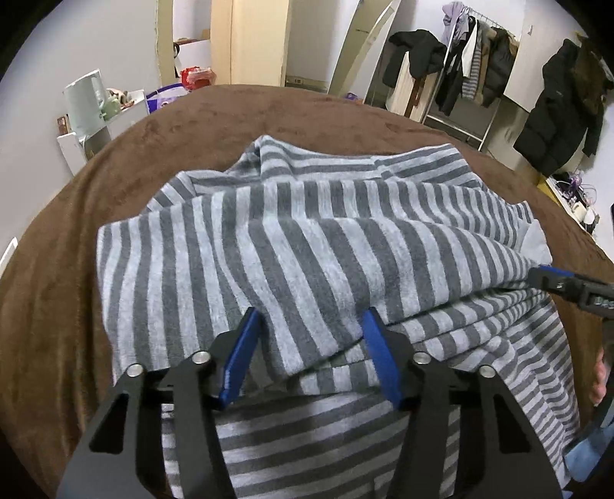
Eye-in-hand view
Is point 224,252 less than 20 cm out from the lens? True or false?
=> true
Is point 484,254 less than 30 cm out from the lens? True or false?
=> true
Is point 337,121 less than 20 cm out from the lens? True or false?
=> false
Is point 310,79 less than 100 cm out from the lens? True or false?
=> false
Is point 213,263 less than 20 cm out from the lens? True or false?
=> true
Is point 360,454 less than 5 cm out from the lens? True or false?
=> false
